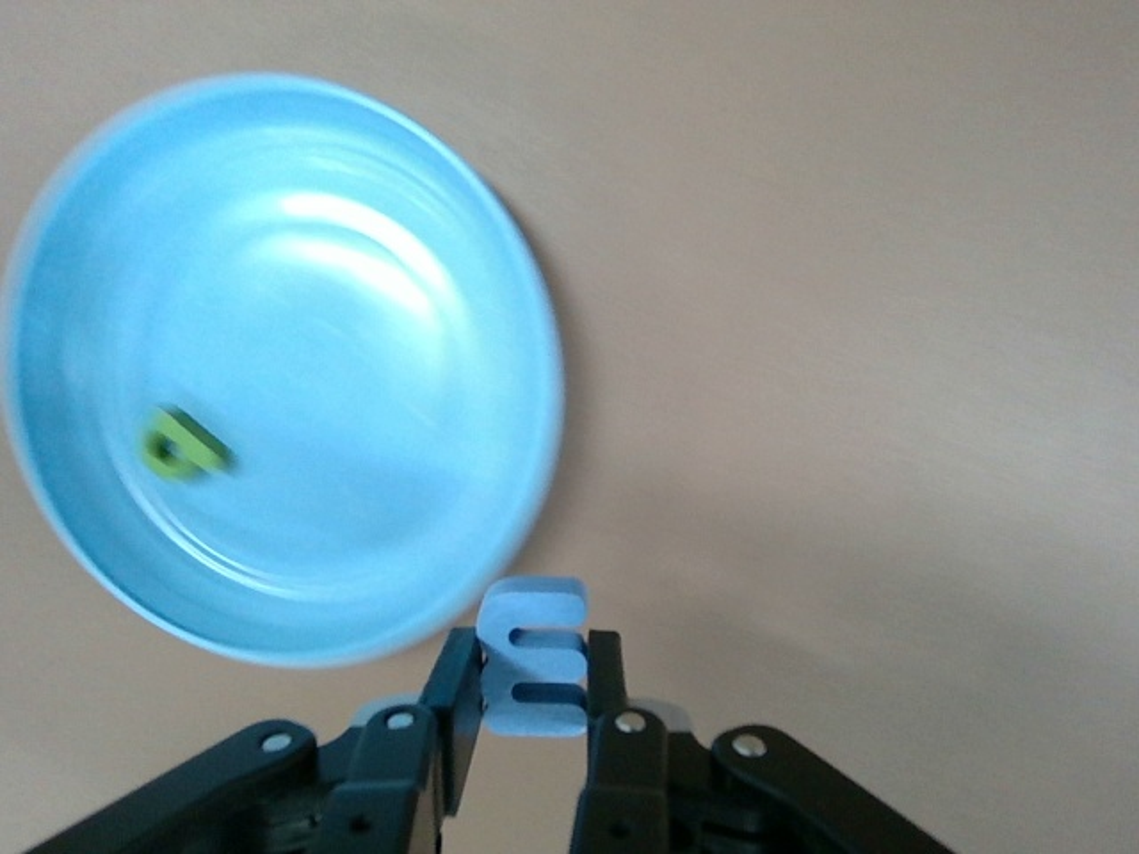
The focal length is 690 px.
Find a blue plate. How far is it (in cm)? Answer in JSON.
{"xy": [287, 363], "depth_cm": 25.3}
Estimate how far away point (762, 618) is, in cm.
25.2
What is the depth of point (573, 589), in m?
0.144
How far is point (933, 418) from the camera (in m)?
0.237
